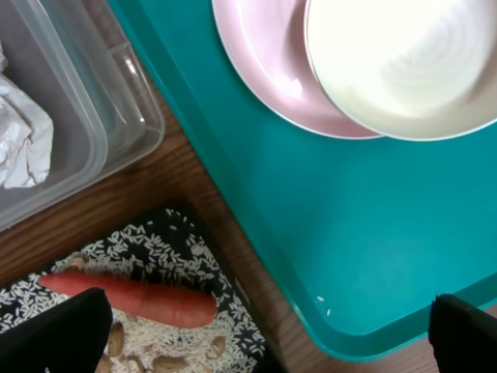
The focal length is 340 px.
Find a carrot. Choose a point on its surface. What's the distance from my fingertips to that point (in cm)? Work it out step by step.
Where the fingertips would meet: at (268, 306), depth ≈ 9.5 cm
Carrot: at (179, 307), depth ≈ 24.6 cm
Ahead = object depth - fingertip depth = 24.6 - 9.5 = 15.1 cm
Right of the fingertips ≈ -6.6 cm
Down from the fingertips ≈ 5.4 cm
Distance = √(ahead² + right² + down²) = √(15.1² + (-6.6)² + 5.4²) = 17.3 cm
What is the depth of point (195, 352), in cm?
28.3
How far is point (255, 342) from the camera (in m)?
0.286
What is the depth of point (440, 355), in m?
0.090
